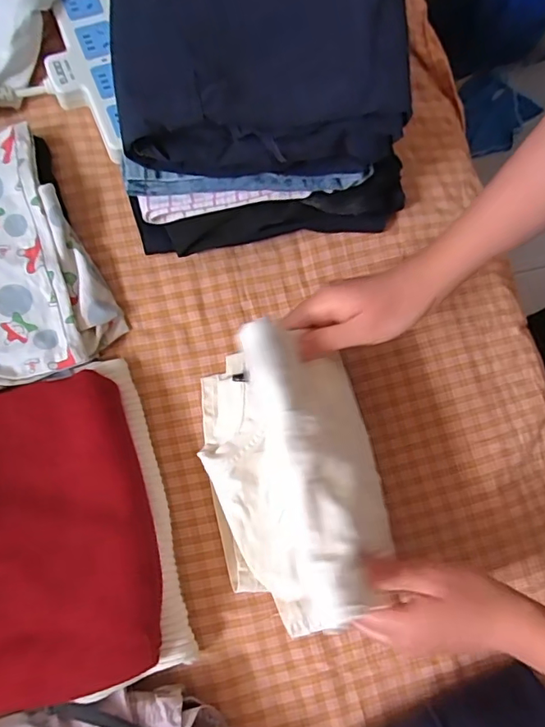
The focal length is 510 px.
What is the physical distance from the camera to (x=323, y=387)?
0.365m

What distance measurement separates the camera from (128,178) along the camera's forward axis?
430 millimetres

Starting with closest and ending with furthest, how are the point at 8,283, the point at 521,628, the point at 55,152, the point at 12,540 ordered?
1. the point at 521,628
2. the point at 12,540
3. the point at 8,283
4. the point at 55,152

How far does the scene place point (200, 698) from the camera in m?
0.389

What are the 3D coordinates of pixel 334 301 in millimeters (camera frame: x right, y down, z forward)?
(45, -44, 379)

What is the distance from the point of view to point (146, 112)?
34.0cm

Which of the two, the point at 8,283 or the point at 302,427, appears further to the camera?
the point at 8,283

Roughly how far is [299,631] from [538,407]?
12.04 inches

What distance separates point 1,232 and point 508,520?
51.4cm

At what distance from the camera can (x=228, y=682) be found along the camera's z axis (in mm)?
398

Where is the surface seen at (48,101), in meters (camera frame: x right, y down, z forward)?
(-0.220, -0.253, 0.507)

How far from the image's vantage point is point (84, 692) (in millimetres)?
331

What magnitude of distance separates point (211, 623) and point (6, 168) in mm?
436

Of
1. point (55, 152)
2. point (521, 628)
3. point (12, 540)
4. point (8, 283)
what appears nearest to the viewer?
point (521, 628)

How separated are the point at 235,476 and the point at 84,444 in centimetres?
12.5

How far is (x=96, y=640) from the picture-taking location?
0.330m

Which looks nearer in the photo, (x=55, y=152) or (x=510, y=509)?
(x=510, y=509)

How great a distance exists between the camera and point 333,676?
1.347 feet

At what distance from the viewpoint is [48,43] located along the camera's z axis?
0.533 metres

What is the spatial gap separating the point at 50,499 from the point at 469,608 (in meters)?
0.303

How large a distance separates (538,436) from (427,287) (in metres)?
0.215

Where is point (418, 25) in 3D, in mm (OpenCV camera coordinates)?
(158, -368, 598)

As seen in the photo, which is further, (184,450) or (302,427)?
(184,450)
